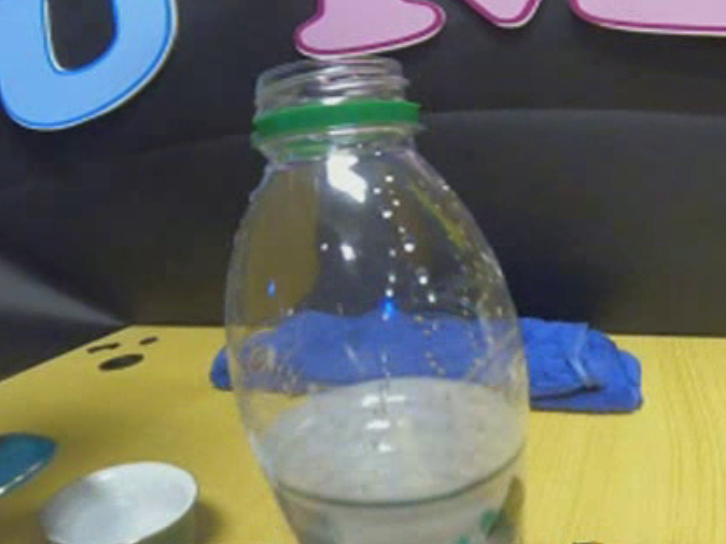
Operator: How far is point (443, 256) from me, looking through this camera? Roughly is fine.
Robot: About 0.11 m.
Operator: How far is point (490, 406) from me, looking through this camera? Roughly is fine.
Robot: About 0.12 m.
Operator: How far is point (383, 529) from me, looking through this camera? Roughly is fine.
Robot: About 0.12 m.
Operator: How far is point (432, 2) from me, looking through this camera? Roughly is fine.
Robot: About 0.41 m.
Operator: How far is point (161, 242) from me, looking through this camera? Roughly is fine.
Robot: About 0.60 m.
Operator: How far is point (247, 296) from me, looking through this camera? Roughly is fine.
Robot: About 0.12 m.
